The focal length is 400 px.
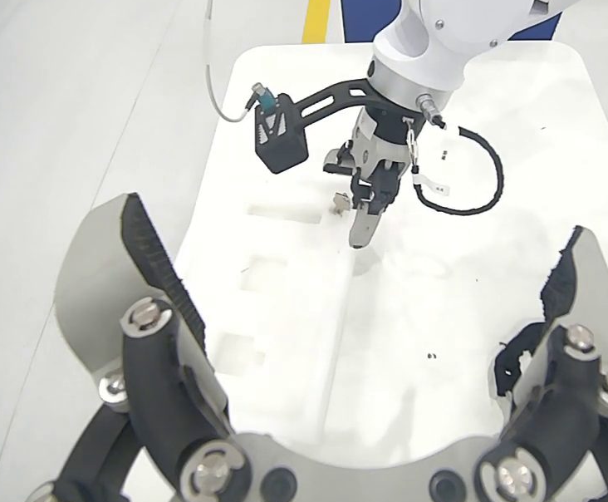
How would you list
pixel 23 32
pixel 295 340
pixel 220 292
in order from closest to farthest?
pixel 295 340, pixel 220 292, pixel 23 32

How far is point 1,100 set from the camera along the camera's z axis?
1.69m

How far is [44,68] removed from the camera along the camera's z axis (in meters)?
1.73

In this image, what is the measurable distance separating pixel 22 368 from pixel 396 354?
45.26 inches

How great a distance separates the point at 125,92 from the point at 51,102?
0.994 feet

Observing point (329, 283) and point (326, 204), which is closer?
point (329, 283)

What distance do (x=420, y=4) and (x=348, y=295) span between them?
1.052 ft

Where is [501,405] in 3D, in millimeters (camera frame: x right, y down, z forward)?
(199, 158, 392)

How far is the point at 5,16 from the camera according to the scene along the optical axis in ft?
6.47

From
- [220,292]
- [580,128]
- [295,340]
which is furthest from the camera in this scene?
[580,128]

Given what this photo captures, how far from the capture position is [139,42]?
1713mm

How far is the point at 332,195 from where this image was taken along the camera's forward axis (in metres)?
0.49

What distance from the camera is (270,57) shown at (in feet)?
2.23

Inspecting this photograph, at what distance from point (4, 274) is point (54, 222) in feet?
0.67

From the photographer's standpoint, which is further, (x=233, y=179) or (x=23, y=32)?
(x=23, y=32)

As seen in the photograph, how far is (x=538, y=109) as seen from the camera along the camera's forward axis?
0.54 m

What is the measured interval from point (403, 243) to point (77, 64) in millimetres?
1801

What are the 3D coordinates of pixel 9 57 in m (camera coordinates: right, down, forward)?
(-1.307, -0.851, 1.810)

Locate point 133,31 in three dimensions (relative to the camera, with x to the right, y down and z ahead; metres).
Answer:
(-0.755, -0.960, 1.754)

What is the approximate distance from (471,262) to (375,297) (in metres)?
0.12

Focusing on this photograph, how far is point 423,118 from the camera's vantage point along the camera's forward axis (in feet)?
1.02

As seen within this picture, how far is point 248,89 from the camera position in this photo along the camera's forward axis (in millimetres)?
653

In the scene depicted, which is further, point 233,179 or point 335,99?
point 233,179
